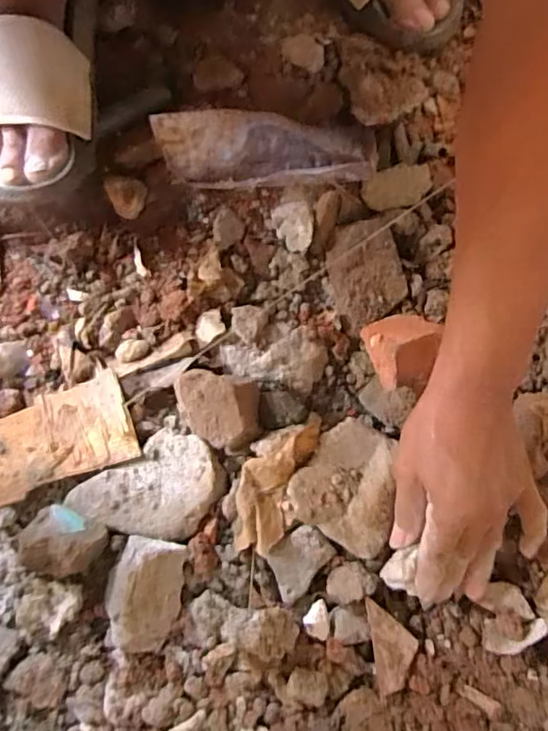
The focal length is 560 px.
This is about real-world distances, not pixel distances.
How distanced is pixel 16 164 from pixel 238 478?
0.927 feet

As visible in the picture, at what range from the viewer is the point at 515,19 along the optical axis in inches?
9.32

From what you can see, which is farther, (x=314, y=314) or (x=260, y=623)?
(x=314, y=314)

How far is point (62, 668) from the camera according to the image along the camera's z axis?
39.2cm

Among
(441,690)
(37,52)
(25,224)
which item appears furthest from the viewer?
(25,224)

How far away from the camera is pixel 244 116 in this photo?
44.2 centimetres

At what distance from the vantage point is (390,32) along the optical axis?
1.593 feet

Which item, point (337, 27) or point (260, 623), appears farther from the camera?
point (337, 27)

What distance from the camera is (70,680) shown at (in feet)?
1.279

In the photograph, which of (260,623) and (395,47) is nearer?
(260,623)

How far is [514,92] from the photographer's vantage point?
0.249 meters

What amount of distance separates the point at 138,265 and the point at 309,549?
0.254 meters

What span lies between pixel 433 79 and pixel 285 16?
141 mm

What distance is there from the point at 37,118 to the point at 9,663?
385mm

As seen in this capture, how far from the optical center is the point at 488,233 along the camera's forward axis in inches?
10.96

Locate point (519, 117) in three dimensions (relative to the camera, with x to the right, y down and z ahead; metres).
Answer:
(0.111, -0.112, 0.252)

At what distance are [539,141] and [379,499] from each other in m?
0.237

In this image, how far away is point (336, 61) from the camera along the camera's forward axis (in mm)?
481

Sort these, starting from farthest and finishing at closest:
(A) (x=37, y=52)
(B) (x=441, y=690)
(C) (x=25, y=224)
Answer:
(C) (x=25, y=224), (A) (x=37, y=52), (B) (x=441, y=690)

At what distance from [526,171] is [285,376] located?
0.745ft

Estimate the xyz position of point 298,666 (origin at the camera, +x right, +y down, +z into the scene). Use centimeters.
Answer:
(1.7, 20.9, 38.3)

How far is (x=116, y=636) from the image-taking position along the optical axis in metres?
0.389

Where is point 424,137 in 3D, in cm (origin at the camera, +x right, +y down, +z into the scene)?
(13.2, -19.9, 49.0)
